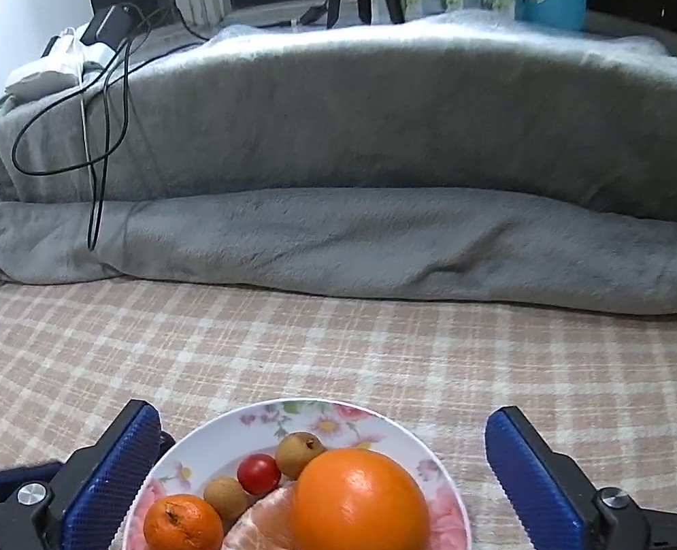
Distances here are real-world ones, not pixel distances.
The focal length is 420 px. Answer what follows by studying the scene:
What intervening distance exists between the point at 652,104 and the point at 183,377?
0.427 m

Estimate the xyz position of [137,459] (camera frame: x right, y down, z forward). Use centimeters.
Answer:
(-5.1, 4.7, 9.2)

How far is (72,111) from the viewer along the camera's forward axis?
0.352m

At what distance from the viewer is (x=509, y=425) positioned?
0.332 feet

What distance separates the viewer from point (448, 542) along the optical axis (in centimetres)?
16.9

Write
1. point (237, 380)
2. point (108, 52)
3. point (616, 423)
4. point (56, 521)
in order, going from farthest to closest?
point (108, 52)
point (237, 380)
point (616, 423)
point (56, 521)

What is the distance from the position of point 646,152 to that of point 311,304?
31.5 centimetres

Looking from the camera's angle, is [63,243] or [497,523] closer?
[497,523]

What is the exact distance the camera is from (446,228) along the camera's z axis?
0.324 metres

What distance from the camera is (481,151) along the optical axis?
1.017 ft

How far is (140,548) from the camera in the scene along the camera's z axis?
169mm

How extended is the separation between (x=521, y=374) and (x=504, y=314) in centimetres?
6.0

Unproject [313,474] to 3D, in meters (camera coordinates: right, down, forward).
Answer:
(-0.011, 0.090, 0.174)

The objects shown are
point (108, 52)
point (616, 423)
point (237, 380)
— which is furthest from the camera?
point (108, 52)

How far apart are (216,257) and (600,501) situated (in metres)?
0.341

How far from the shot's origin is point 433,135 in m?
0.311

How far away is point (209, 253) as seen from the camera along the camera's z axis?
1.176 feet

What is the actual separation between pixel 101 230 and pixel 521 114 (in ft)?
1.344

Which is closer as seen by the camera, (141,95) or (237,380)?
(237,380)

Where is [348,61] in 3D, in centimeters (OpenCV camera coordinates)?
(0.9, -16.1, 28.8)

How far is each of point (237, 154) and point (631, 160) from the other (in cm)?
34.0

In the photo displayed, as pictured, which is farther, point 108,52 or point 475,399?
point 108,52

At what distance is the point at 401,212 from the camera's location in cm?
33.2
